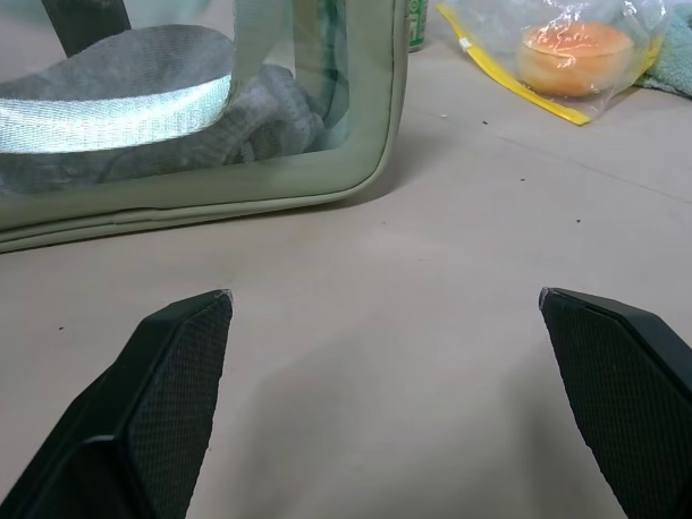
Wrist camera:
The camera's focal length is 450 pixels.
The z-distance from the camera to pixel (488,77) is 36.2 centimeters.
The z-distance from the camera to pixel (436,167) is 24.8 centimeters.
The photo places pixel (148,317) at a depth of 7.7 centimeters.
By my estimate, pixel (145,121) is 17.1 centimeters from the camera.
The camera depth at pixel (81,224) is 19.5 centimeters.
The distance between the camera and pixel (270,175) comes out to 19.8 centimeters.
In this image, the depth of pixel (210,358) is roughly 8.6 centimeters.
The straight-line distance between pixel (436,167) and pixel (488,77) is 16.4 centimeters.
